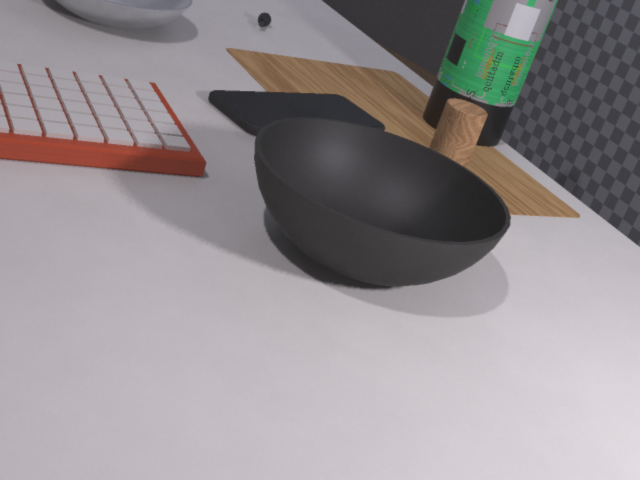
The bowl located at x=377, y=197 or the phone located at x=286, y=104: which one is nearer the camera? the bowl
So how far away from us is the spot at pixel x=125, y=216 in this picture? 0.537 m
Would you say the spot at pixel x=540, y=254 or the spot at pixel x=101, y=20 is farther from the camera? the spot at pixel x=101, y=20
Of the spot at pixel x=468, y=243 and the spot at pixel x=485, y=221, which sits deeper in the scene? the spot at pixel x=485, y=221
When you look at this picture and think about how far things are from the camera, which would you say is nearer, the spot at pixel x=106, y=142 or the spot at pixel x=489, y=8? the spot at pixel x=106, y=142
